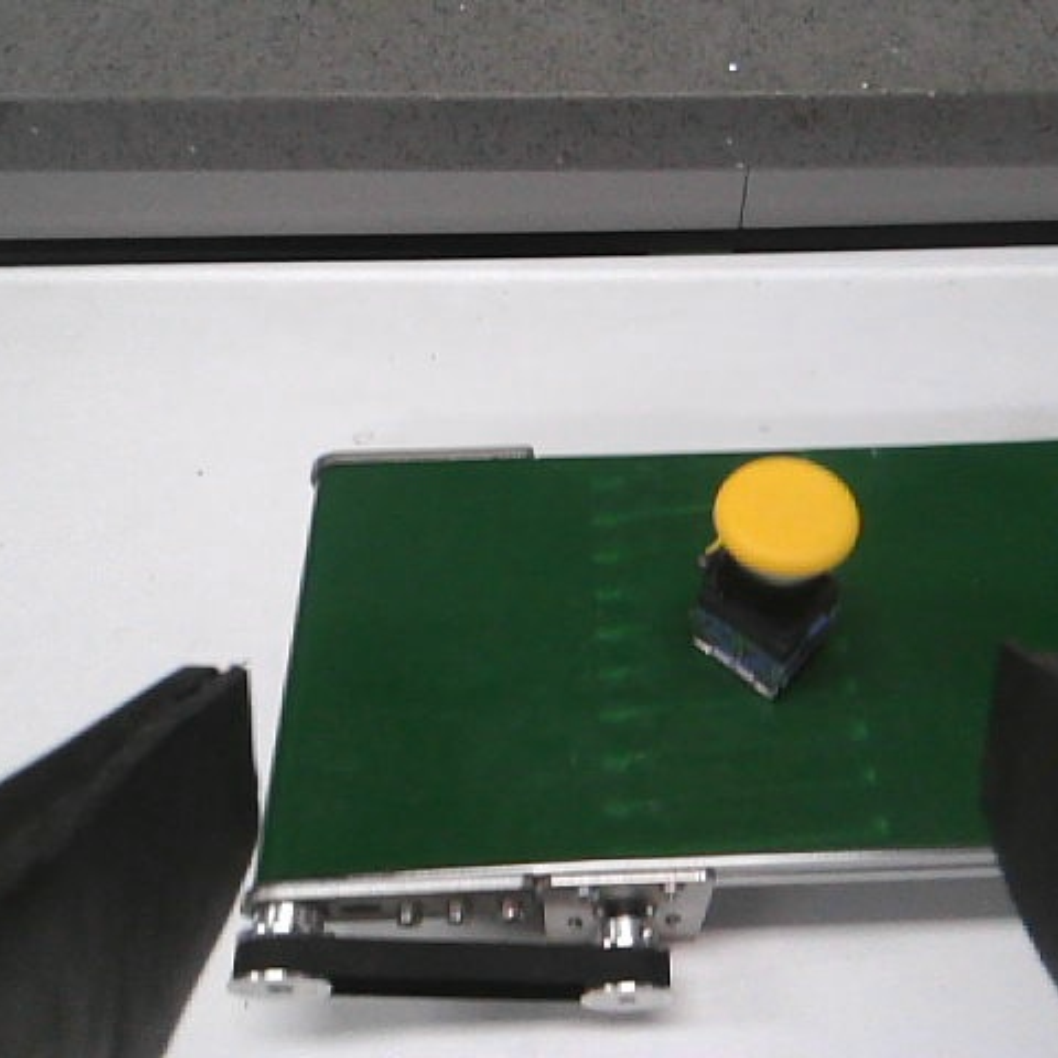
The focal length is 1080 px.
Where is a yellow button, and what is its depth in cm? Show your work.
Position in the image: (785, 512)
Edge pixels: (715, 517), (858, 517)
Span in pixels = 858 - 715 = 143 px
Real span ≈ 3.9 cm
Depth = focal length × real span / span in pixels = 1080 × 3.9 / 143 = 29.5 cm
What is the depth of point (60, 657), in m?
0.42
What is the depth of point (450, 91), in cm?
47.6
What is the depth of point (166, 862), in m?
0.09
